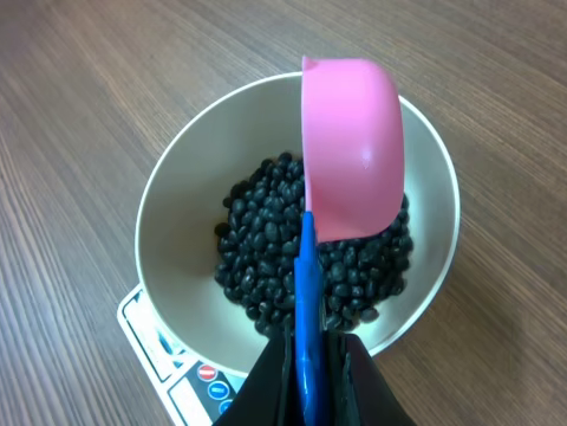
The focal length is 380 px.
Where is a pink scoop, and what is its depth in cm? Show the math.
Pixel: (352, 130)
Edge pixels: (304, 150), (403, 146)
Apparent span = √((403 − 304)² + (150 − 146)²) = 99 px
Real span ≈ 3.4 cm
Depth = focal length × real span / apparent span = 380 × 3.4 / 99 = 13.1 cm
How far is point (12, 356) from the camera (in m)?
0.309
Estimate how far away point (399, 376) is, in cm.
24.4
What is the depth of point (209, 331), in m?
0.199
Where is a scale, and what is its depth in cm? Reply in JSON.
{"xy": [195, 389], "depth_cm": 25.0}
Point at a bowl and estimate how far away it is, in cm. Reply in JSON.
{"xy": [245, 129], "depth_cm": 24.7}
